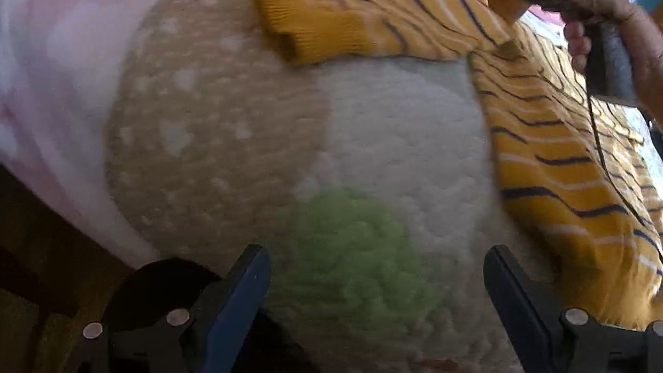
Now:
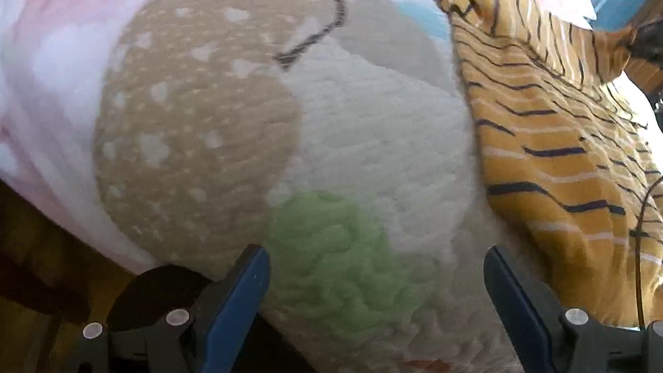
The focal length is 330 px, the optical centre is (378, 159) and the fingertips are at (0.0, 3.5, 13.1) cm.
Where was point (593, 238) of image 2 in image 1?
[602, 241]
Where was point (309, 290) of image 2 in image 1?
[328, 288]
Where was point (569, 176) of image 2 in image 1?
[577, 183]
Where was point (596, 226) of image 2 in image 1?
[604, 231]
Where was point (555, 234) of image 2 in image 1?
[566, 237]
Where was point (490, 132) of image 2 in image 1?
[505, 139]
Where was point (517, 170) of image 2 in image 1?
[529, 175]
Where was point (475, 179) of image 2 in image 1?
[491, 183]
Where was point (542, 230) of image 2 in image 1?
[553, 233]
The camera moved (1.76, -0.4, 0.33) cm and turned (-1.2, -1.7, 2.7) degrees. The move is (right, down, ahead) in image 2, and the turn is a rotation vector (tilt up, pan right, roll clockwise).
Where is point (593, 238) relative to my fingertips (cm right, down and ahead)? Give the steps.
Same point in image 1: (602, 241)
Lens distortion: too large to triangulate
Depth by eye ≈ 15.4 cm
Right of the camera ≈ 12.2 cm
Down from the camera ≈ 4.5 cm
Offset = (right, down, depth) - fingertips = (12.2, 4.5, 15.4) - (0.0, 3.5, 13.1) = (12.2, 1.0, 2.3) cm
Between the fingers? no
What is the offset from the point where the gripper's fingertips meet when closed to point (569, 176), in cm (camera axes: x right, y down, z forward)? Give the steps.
Same point in image 1: (577, 183)
Lens distortion: too large to triangulate
Depth by eye ≈ 17.9 cm
Right of the camera ≈ 11.7 cm
Down from the camera ≈ 1.1 cm
Offset = (right, down, depth) - fingertips = (11.7, 1.1, 17.9) - (0.0, 3.5, 13.1) = (11.7, -2.4, 4.8) cm
Between the fingers? no
